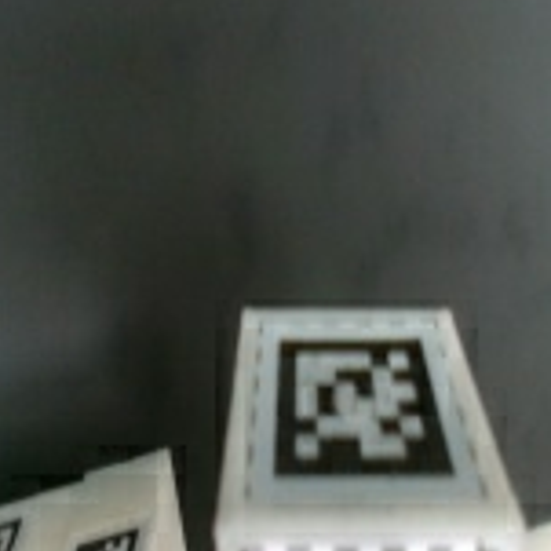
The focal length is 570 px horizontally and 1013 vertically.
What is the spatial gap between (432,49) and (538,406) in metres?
0.084

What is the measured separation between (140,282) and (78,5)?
0.171 ft

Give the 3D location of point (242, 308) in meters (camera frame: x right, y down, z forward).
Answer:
(-0.011, 0.006, 0.199)

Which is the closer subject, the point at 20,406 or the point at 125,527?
the point at 125,527

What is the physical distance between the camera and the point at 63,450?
21.0cm

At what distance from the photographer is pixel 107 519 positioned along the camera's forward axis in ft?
0.626

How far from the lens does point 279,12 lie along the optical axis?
0.181 m

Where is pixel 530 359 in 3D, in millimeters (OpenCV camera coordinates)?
(91, 17, 201)

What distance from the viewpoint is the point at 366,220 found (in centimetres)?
19.3

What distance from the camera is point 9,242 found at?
0.644 ft

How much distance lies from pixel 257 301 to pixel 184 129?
4.0 cm

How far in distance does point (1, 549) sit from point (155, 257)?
0.075 metres

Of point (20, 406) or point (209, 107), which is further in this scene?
point (20, 406)

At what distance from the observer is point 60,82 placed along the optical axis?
18.6cm

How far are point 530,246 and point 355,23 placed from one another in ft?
0.243

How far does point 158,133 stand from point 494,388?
0.416 feet

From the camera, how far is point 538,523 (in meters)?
0.213

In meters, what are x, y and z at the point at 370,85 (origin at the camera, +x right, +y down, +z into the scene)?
(0.030, -0.034, 0.185)

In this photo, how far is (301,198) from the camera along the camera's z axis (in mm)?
192

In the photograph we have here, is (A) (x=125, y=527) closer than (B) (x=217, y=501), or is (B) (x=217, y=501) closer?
(A) (x=125, y=527)

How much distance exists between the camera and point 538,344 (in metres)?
0.200
